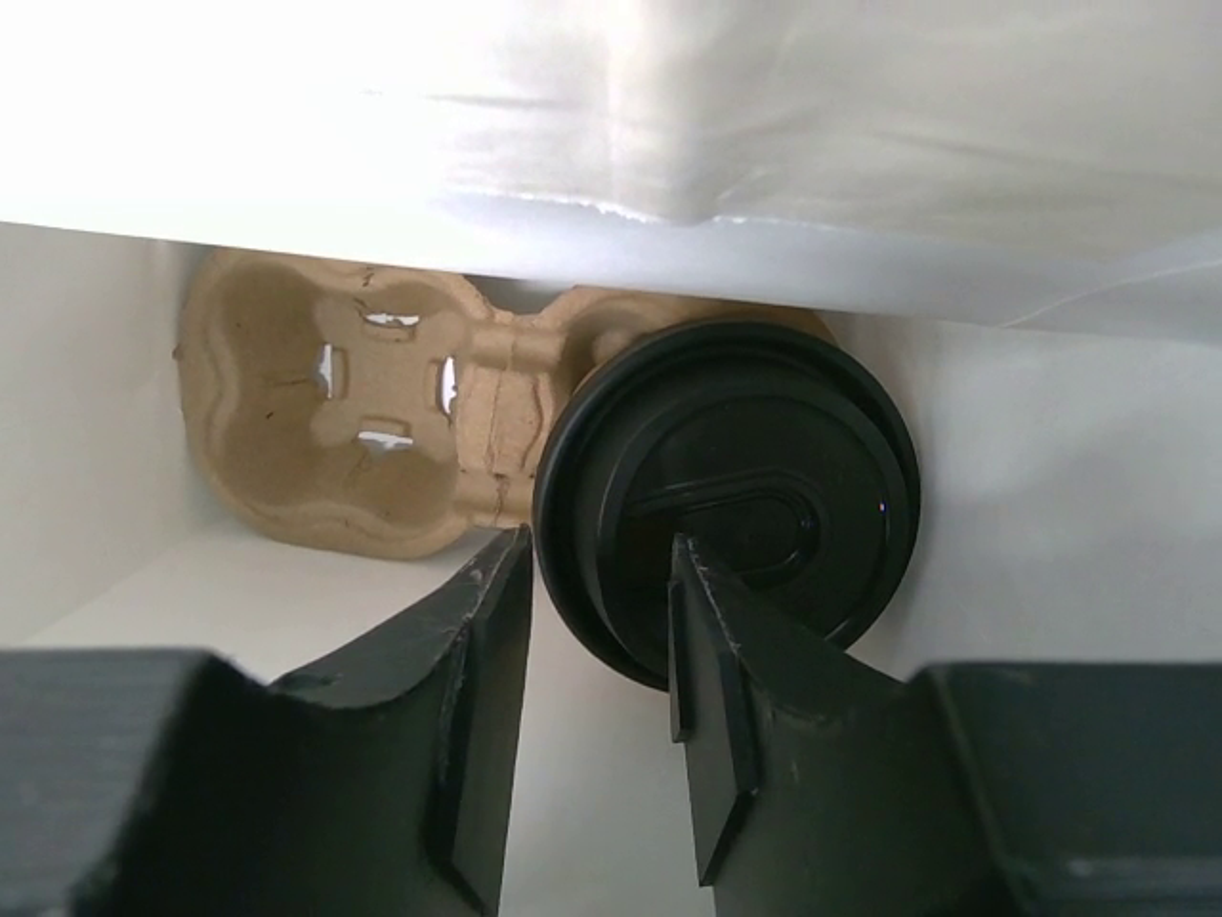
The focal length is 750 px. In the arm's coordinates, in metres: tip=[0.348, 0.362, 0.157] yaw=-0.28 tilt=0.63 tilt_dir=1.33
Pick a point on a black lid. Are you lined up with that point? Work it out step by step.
Black lid: at (745, 438)
Spot straight below the gripper: (600, 547)
Gap right in the picture ≈ 0.029 m
Gap up in the picture ≈ 0.023 m
Picture right, in the arm's axes = (cos(yaw), sin(yaw)) = (cos(-0.28), sin(-0.28)) = (0.961, -0.276)
Picture up, in the arm's axes = (-sin(yaw), cos(yaw)) = (0.276, 0.961)
Move = gap right × picture right + gap up × picture up = 0.029 × (0.961, -0.276) + 0.023 × (0.276, 0.961) = (0.034, 0.014) m
New position = tip + move = (0.348, 0.362) + (0.034, 0.014) = (0.382, 0.376) m
Distance to move = √(0.034² + 0.014²) = 0.037 m
Lined up (within 0.02 m)? 0.037 ≥ 0.02, so no
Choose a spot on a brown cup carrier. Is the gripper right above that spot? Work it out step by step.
Brown cup carrier: at (371, 409)
Spot straight below the gripper: (600, 547)
Gap right in the picture ≈ -0.094 m
Gap up in the picture ≈ 0.002 m
Picture right, in the arm's axes = (cos(yaw), sin(yaw)) = (cos(-0.28), sin(-0.28)) = (0.961, -0.276)
Picture up, in the arm's axes = (-sin(yaw), cos(yaw)) = (0.276, 0.961)
Move = gap right × picture right + gap up × picture up = -0.094 × (0.961, -0.276) + 0.002 × (0.276, 0.961) = (-0.090, 0.028) m
New position = tip + move = (0.348, 0.362) + (-0.090, 0.028) = (0.258, 0.390) m
Distance to move = √((-0.090)² + 0.028²) = 0.094 m
Lined up (within 0.02 m)? 0.094 ≥ 0.02, so no
